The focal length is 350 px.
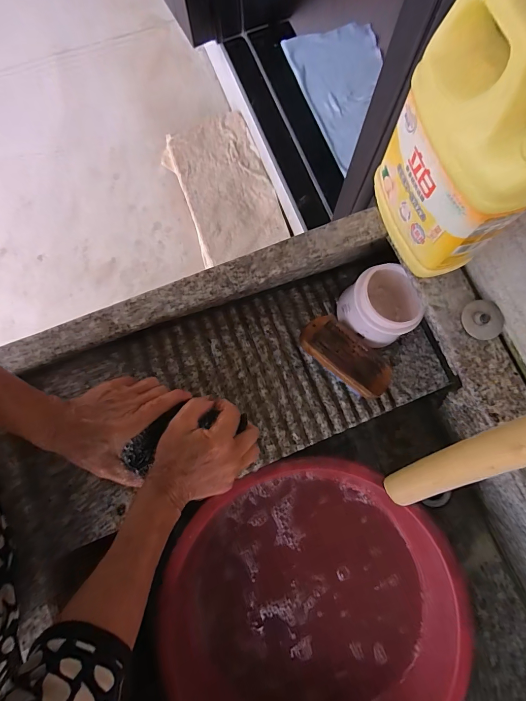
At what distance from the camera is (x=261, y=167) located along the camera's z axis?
1.19m

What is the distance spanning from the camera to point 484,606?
1.757 ft

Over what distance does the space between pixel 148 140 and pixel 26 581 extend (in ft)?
4.84

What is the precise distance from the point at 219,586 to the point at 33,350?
0.40 metres

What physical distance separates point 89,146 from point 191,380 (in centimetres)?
140.4

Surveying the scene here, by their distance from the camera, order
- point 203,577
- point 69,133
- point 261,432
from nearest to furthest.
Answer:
point 261,432 < point 203,577 < point 69,133

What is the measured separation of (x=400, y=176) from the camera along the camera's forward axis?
353 mm

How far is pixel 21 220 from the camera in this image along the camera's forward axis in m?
1.28

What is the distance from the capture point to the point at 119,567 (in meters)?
0.28

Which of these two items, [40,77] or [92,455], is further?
[40,77]

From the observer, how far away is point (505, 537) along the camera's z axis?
529 mm

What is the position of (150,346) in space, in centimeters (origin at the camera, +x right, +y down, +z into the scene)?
(-14.8, -0.5, 45.9)

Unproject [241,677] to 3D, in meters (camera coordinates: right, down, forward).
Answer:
(-0.028, 0.429, 0.457)

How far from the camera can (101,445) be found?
0.35m

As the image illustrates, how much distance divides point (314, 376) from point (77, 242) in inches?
44.94

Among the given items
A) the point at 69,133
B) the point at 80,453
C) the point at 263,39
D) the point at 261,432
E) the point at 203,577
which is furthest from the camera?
the point at 69,133

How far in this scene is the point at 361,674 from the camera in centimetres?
47.1

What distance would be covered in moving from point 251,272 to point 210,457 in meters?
0.22

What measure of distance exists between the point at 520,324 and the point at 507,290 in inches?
1.54

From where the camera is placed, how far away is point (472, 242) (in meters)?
0.32

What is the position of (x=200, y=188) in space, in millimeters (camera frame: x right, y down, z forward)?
(-212, -547, 1182)

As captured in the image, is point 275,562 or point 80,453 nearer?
point 80,453

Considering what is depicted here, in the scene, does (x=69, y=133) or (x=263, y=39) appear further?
(x=69, y=133)
